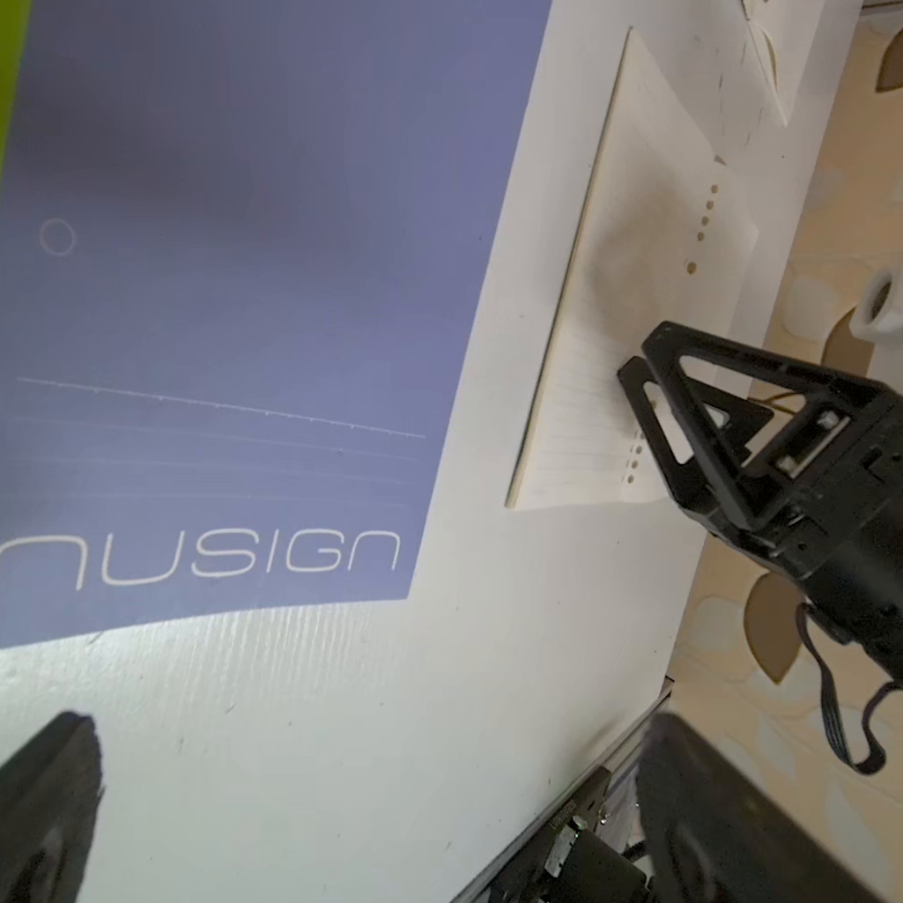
Is the purple cover at (281, 45) more or less of a hazard to an arm working on the right side of the view than to one on the left? Return JSON. -> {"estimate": "less"}
Is the part of the purple cover at (281, 45) lost if only the left half of the frame is kept? Return JSON. -> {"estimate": "no"}
